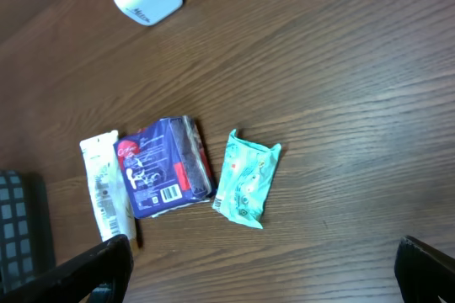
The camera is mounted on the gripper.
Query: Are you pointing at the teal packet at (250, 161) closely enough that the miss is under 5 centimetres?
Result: Nope.
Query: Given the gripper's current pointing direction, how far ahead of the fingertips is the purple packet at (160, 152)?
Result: About 260 millimetres.
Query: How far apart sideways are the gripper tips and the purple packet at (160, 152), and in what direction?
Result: 139 millimetres to the left.
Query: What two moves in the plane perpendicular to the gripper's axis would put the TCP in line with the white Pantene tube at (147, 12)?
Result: 180 millimetres to the left and 92 millimetres up.
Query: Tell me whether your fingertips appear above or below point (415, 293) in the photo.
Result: Above.
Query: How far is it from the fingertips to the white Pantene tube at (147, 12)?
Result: About 447 millimetres.
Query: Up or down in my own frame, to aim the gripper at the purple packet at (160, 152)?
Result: Down.
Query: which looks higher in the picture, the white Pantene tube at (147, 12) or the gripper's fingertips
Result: The white Pantene tube at (147, 12).
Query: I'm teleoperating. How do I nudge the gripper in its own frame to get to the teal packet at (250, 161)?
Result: 16 millimetres to the left, 86 millimetres down and 239 millimetres forward.
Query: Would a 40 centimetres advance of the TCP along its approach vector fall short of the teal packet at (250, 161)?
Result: Nope.
